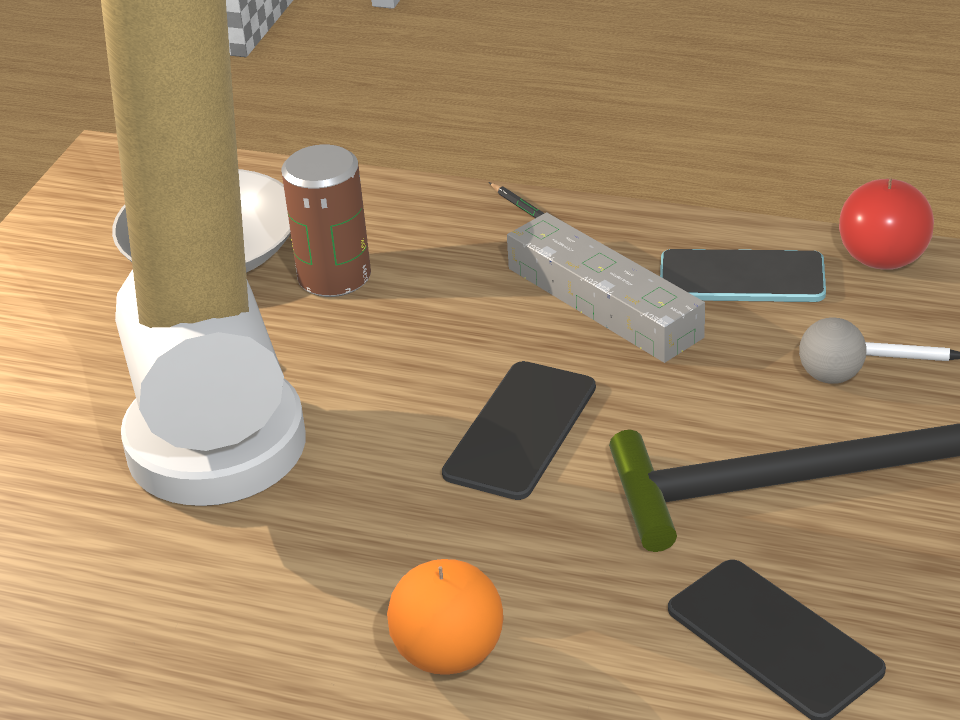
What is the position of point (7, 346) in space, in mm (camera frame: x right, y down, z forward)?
(-411, -12, 1621)

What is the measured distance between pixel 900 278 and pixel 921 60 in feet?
6.809

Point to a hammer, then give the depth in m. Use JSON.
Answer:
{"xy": [759, 471], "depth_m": 1.406}

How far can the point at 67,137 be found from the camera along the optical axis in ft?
11.619

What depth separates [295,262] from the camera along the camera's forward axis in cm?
164.9

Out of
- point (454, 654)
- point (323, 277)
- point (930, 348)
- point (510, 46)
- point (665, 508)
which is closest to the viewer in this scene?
point (454, 654)

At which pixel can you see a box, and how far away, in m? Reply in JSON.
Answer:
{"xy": [607, 287], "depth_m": 1.571}

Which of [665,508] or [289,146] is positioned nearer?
[665,508]

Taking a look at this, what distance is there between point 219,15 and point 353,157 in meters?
0.363

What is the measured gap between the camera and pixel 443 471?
4.750 feet

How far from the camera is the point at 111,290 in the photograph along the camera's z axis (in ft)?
5.505

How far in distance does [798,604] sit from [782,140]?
7.119 feet

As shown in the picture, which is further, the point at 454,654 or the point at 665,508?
the point at 665,508

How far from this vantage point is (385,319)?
1619 millimetres

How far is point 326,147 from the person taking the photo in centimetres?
161.5

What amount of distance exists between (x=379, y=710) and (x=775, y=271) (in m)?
0.577

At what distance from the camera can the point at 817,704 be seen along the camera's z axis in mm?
1241

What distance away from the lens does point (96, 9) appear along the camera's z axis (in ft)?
12.956

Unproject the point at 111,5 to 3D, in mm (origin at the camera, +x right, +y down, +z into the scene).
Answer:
(-243, -234, 1228)
